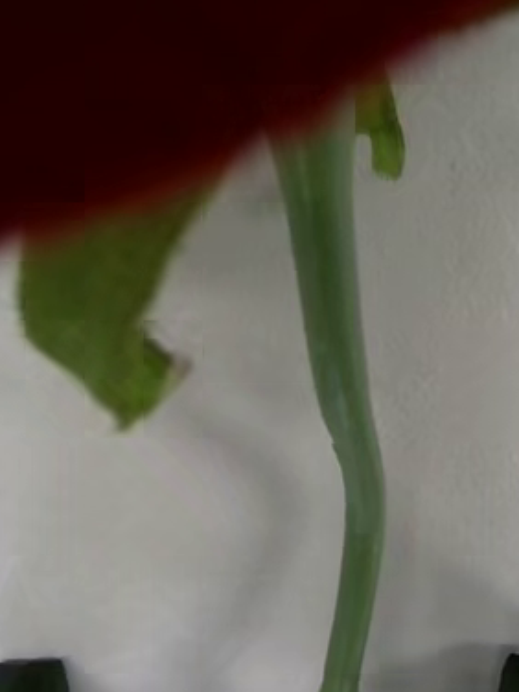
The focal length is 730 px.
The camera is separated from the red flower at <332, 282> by 0.09 meters.
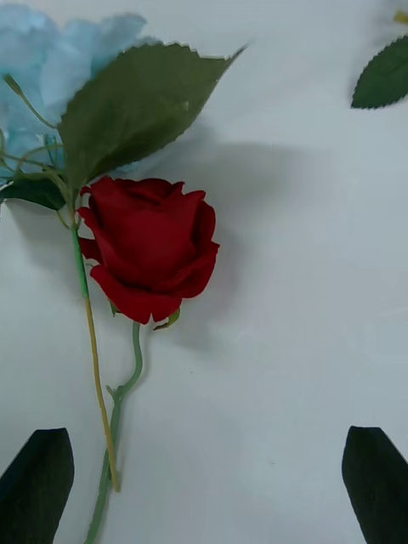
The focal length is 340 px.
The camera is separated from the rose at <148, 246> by 0.17 meters.
